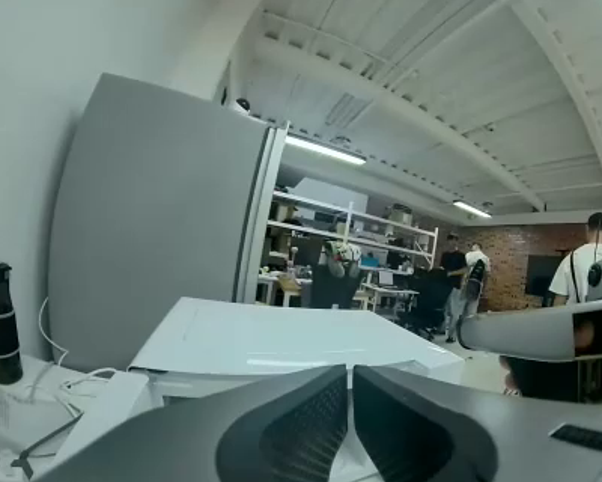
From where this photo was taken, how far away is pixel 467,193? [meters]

roughly 3.90 m

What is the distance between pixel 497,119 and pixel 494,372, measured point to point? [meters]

roughly 3.06 m

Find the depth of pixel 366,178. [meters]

roughly 4.13 m

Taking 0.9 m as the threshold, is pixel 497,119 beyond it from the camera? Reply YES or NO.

YES

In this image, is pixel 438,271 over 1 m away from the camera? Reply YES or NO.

YES

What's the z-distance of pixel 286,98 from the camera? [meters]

roughly 2.70 m

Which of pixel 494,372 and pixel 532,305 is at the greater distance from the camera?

pixel 532,305

